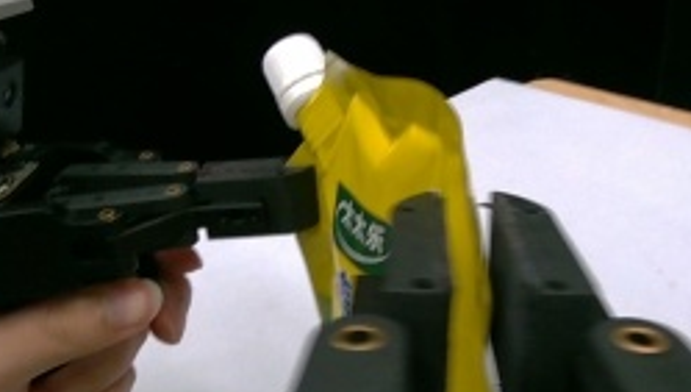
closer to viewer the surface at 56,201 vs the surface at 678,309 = surface at 56,201
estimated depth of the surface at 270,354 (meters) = 0.361
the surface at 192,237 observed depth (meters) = 0.204
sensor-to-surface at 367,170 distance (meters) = 0.152
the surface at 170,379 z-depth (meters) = 0.363
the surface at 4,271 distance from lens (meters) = 0.183
